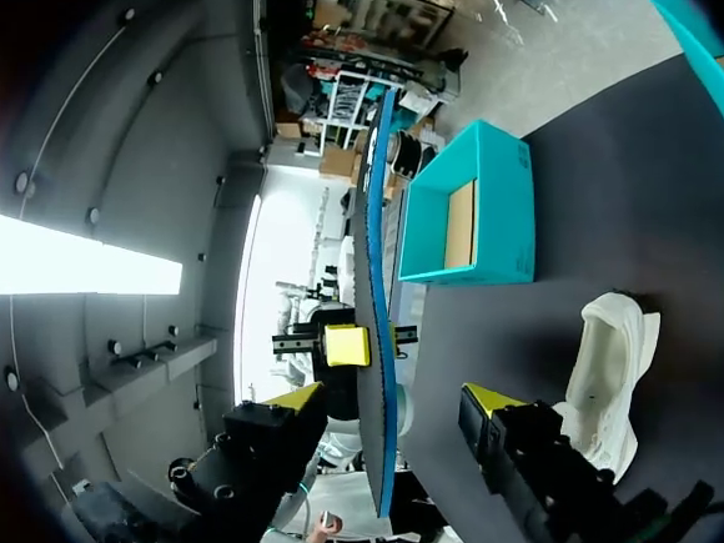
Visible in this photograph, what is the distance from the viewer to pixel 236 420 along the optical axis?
7.1 centimetres

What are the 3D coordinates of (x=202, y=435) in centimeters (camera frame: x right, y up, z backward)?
(-346.8, -325.3, -393.8)

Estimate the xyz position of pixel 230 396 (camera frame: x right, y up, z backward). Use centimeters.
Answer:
(-267.1, -235.9, -427.8)

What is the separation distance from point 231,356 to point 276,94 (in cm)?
482.6

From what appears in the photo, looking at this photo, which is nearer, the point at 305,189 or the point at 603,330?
the point at 603,330

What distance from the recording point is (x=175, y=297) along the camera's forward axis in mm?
3380

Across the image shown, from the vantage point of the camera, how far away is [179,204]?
3.125 m

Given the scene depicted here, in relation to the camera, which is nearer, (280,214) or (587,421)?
(587,421)

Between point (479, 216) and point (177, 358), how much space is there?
3.847 m

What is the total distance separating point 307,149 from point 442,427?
5.155 m

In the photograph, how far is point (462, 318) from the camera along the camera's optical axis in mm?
621

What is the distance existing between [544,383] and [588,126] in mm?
453

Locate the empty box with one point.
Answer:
(471, 221)

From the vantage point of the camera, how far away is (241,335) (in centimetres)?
441.8

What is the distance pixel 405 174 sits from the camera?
1.506 metres

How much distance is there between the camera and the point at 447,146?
0.517 meters

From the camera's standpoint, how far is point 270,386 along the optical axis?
14.542 ft
